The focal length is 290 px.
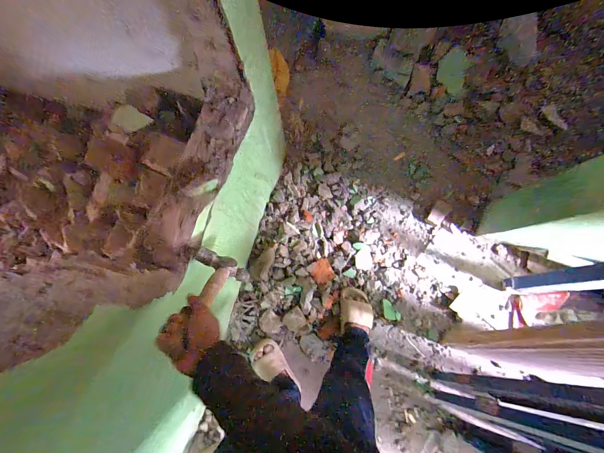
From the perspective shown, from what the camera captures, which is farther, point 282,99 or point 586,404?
point 282,99

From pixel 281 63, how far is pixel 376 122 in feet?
1.648

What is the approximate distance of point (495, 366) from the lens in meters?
1.214

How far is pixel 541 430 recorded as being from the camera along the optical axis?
2.950ft

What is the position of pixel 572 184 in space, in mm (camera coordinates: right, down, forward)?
(927, -145, 983)

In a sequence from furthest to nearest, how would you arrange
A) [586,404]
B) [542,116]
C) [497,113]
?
[497,113] > [542,116] > [586,404]

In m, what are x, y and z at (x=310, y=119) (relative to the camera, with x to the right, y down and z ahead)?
(0.041, -0.491, 1.320)

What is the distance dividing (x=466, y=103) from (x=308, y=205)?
811mm

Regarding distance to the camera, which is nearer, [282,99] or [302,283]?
[302,283]

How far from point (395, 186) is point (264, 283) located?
724 millimetres

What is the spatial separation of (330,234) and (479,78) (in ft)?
2.956

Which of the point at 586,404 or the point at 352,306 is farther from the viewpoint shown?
the point at 352,306

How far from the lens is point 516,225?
1.165 metres

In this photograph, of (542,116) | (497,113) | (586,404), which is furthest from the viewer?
(497,113)

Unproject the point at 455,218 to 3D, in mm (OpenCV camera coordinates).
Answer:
(670, -36, 1251)

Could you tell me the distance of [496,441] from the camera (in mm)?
1106

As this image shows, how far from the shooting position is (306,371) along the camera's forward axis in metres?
1.173

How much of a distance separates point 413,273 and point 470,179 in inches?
18.67

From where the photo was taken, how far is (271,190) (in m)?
1.223

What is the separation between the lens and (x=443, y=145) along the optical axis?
4.197 feet

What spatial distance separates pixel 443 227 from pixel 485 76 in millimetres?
646

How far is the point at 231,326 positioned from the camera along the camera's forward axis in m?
1.164

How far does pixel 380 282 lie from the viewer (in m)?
1.242
